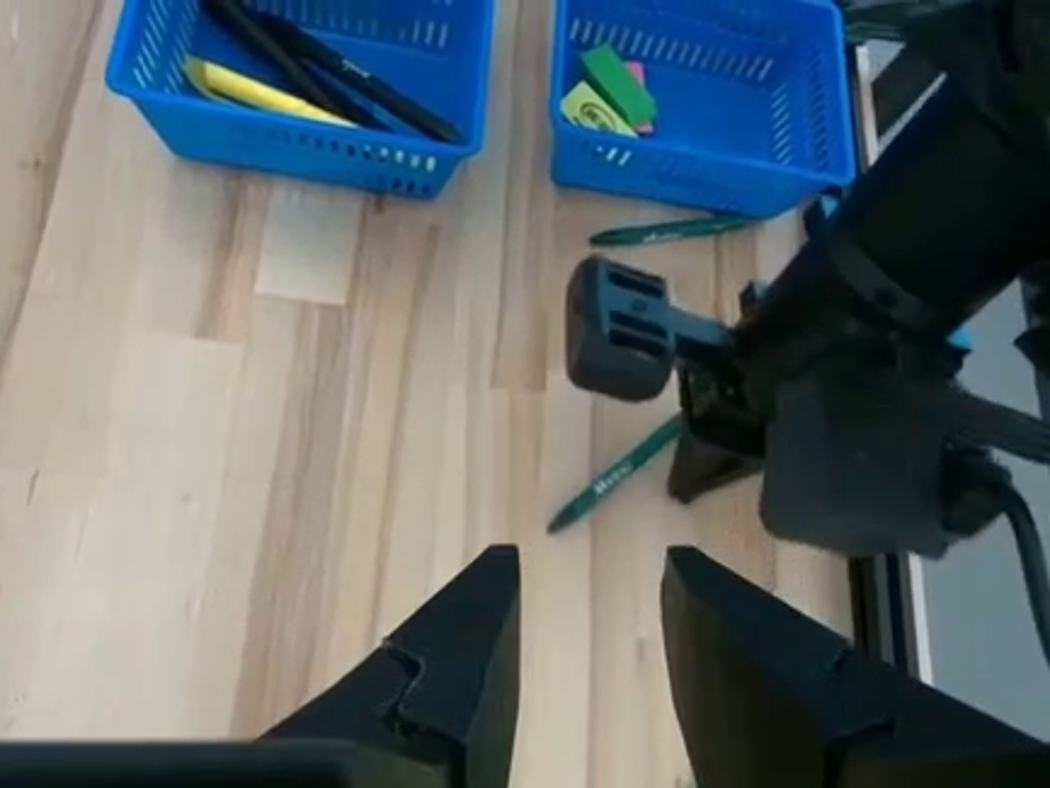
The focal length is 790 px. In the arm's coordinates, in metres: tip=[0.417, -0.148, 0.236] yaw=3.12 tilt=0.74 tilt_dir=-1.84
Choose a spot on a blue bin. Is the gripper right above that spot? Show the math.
Blue bin: at (699, 98)
Spot straight below the gripper: (425, 681)
Offset right in the image ≈ 0.137 m
Offset up in the image ≈ 0.314 m
Image right, in the arm's axes = (cos(yaw), sin(yaw)) = (cos(3.12), sin(3.12)) = (-1.000, 0.022)
Image up, in the arm's axes = (-sin(yaw), cos(yaw)) = (-0.022, -1.000)
Move = offset right × image right + offset up × image up = 0.137 × (-1.000, 0.022) + 0.314 × (-0.022, -1.000) = (-0.144, -0.311) m
New position = tip + move = (0.417, -0.148) + (-0.144, -0.311) = (0.273, -0.459) m
Length of the move = √((-0.144)² + (-0.311)²) = 0.343 m
Lined up (within 0.02 m)? 0.343 ≥ 0.02, so no
